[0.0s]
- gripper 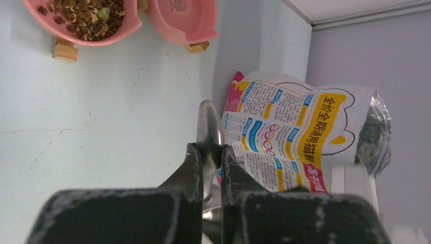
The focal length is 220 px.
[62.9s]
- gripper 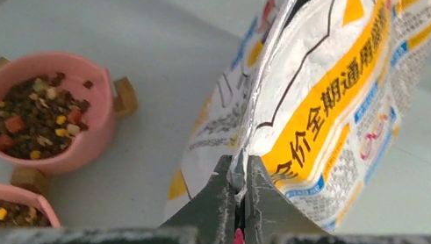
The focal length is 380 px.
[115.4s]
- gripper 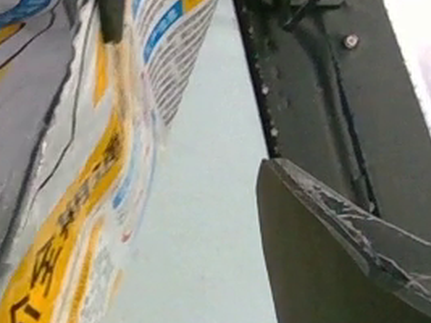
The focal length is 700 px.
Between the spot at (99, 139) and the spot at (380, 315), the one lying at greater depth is the spot at (99, 139).
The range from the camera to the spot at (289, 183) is 5.2 inches.
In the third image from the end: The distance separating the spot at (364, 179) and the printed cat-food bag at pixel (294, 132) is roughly 7.8 inches.
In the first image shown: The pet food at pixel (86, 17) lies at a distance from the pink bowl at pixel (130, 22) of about 2.1 inches.
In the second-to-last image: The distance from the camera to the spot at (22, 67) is 16.2 inches.
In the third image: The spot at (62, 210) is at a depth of 7.3 inches.
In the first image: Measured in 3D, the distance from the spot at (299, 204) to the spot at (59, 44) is 12.4 inches.
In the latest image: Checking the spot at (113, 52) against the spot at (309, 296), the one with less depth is the spot at (309, 296).
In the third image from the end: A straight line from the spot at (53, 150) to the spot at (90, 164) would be 2.1 inches long.
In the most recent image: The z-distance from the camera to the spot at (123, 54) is 8.2 inches.
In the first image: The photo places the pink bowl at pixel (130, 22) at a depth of 11.8 inches.
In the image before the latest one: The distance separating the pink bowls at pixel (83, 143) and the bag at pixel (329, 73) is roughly 10.5 inches.
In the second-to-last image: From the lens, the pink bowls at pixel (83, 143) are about 14.4 inches away.
